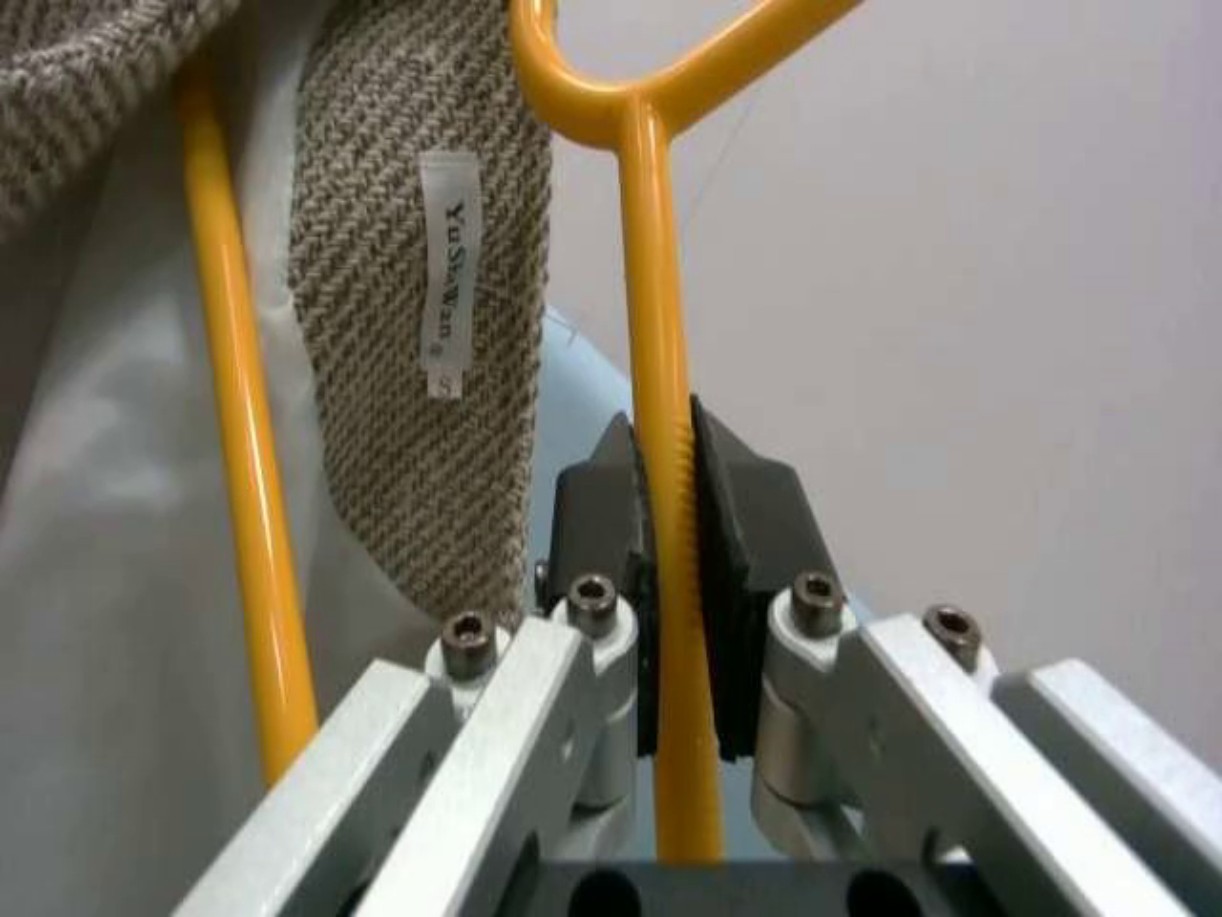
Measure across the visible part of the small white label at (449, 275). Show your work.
Actual size ≈ 1.2 cm
Endpoints: (428, 275), (476, 275)
Size in pixels = 476 − 428 = 48 px
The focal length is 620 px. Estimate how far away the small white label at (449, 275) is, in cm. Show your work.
Distance = focal length × actual size ÷ size in pixels = 620 × 1.2 ÷ 48 = 15.5 cm
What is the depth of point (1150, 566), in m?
0.57
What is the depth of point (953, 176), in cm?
64.8
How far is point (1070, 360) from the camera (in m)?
0.60
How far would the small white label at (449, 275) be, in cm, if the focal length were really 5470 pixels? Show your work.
Distance = focal length × actual size ÷ size in pixels = 5470 × 1.2 ÷ 48 = 136.8 cm
